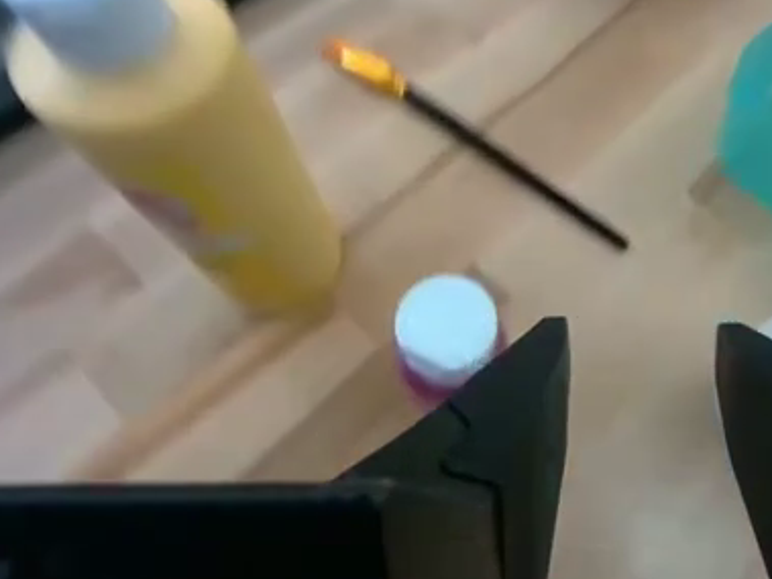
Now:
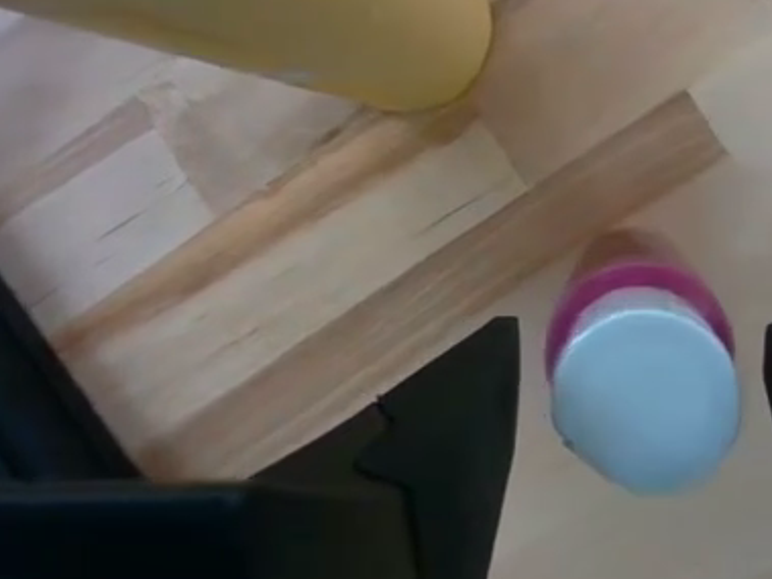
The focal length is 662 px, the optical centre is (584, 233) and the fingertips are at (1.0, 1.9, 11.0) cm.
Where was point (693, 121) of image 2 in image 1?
[483, 281]
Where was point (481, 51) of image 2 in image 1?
[335, 266]
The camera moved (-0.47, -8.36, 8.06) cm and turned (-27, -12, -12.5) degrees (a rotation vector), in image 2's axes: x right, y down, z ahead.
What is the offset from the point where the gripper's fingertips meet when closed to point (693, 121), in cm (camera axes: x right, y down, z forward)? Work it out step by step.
In image 1: (483, 281)
Lens distortion: small
Corrected for the turn = (483, 281) rotated by (27, 12, 12.5) degrees = (649, -53)
Shift in y = -53 - 121 = -174 px
Pixels from centre = -53 - 233 = -286 px
Depth = (focal length × move down - pixels from centre × move ahead) / shift = (662 × (-8.36) - (-286) × 8.06) / (-174) = (-5534.32 - (-2305.16)) / (-174) = -3229.16 / (-174) = 18.6 cm
Right of the camera = (x - centre x) × depth / focal length = (693 - 584) × 18.6 / 662 = 3.1 cm
Down from the camera = (y - centre y) × depth / focal length = (121 - 233) × 18.6 / 662 = -3.1 cm
Offset = (right, down, depth) - fingertips = (3.1, -3.1, 18.6) - (1.0, 1.9, 11.0) = (2.1, -5.0, 7.6) cm
Between the fingers? no
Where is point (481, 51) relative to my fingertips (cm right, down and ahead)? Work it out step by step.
In image 1: (335, 266)
Lens distortion: small
Corrected for the turn = (335, 266) rotated by (27, 12, 12.5) degrees = (501, -100)
Shift in y = -100 - 51 = -151 px
Pixels from centre = -100 - 233 = -333 px
Depth = (focal length × move down - pixels from centre × move ahead) / shift = (662 × (-8.36) - (-333) × 8.06) / (-151) = (-5534.32 - (-2683.98)) / (-151) = -2850.34 / (-151) = 18.9 cm
Right of the camera = (x - centre x) × depth / focal length = (481 - 584) × 18.9 / 662 = -2.9 cm
Down from the camera = (y - centre y) × depth / focal length = (51 - 233) × 18.9 / 662 = -5.2 cm
Offset = (right, down, depth) - fingertips = (-2.9, -5.2, 18.9) - (1.0, 1.9, 11.0) = (-3.9, -7.1, 7.9) cm
Between the fingers? no
